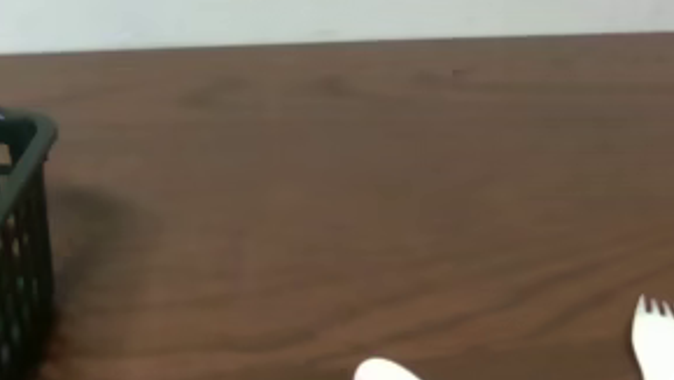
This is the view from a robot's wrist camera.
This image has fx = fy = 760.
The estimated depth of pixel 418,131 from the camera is 49.2 cm.
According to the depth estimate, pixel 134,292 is 36.0 cm from the camera.
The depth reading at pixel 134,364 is 32.1 cm.
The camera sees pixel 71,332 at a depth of 33.6 cm.
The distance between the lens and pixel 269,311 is 34.9 cm.
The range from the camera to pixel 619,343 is 33.3 cm.
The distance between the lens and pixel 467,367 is 32.0 cm.
